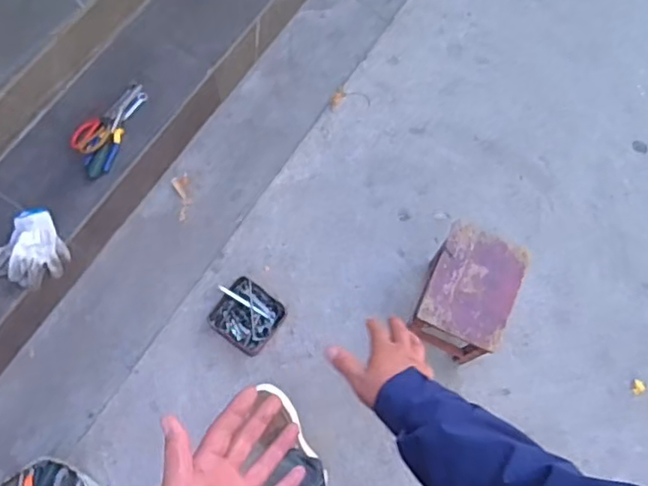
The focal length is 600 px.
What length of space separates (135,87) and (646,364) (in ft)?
4.858

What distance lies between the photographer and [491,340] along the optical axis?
127.4 centimetres

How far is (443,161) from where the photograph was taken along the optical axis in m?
1.693

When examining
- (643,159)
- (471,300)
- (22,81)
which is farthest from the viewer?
(643,159)

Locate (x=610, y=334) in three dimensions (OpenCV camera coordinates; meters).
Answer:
(0.721, 0.231, 1.512)

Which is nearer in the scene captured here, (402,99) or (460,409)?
(460,409)

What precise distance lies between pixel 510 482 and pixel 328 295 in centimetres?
106.2

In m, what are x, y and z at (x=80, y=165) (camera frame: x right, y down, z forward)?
(-0.613, -0.195, 1.516)

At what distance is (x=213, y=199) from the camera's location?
1.649 m

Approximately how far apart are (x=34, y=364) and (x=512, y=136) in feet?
4.669

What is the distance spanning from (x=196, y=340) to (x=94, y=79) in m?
0.714

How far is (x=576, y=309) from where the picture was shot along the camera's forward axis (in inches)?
60.30

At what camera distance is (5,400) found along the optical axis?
4.783 ft

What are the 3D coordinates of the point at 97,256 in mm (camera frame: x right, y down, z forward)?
(-585, 34, 1556)

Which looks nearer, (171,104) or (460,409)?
(460,409)

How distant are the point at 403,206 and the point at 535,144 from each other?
17.61 inches

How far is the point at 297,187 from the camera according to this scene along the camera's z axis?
1.651m

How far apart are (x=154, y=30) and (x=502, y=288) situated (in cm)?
110.8

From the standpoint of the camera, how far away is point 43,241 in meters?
1.411

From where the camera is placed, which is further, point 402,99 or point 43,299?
point 402,99

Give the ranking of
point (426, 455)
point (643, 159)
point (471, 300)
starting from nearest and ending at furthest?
point (426, 455)
point (471, 300)
point (643, 159)

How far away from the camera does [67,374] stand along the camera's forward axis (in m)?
1.490

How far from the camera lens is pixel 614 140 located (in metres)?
1.719
